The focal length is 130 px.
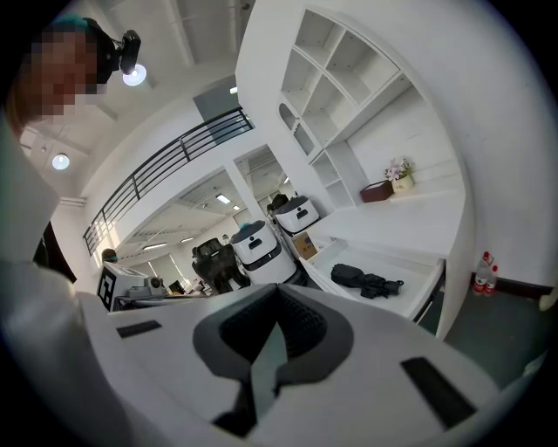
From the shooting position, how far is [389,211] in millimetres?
550

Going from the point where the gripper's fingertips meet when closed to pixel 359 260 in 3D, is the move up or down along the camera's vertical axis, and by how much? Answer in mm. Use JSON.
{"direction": "down", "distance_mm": 145}

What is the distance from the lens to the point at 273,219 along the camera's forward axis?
217.7 centimetres

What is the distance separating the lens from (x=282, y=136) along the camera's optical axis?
181.3 centimetres

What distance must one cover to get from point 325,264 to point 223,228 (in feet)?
17.627

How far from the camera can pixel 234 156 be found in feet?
7.978

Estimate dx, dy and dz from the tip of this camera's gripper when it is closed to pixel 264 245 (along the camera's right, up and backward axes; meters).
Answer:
(-0.176, -0.259, -1.466)

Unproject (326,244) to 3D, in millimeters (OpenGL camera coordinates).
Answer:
(321, -165, -871)

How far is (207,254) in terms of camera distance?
1328 mm

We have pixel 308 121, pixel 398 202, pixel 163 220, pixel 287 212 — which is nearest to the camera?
pixel 398 202

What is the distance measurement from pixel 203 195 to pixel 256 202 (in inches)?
85.19

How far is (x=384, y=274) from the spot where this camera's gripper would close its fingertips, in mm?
521

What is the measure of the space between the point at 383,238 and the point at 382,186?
49.0 cm

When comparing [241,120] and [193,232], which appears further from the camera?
[193,232]

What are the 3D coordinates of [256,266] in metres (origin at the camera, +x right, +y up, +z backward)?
(-0.281, -0.571, -1.548)

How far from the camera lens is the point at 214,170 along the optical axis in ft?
7.928

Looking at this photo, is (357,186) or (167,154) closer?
(357,186)

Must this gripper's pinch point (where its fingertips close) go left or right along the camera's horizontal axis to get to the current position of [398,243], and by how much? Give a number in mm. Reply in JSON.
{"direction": "right", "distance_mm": 384}

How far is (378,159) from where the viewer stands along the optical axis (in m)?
0.757

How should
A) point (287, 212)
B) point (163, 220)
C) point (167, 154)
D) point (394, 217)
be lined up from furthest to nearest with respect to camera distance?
point (163, 220) → point (167, 154) → point (287, 212) → point (394, 217)

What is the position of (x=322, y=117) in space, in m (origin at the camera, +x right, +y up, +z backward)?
(0.345, 0.836, -0.891)

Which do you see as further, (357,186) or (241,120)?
(241,120)

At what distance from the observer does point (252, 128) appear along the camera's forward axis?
8.495 ft

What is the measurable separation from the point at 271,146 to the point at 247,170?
1396mm

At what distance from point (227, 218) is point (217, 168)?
3311 mm

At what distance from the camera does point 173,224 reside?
13.204 feet

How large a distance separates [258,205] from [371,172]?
6.442ft
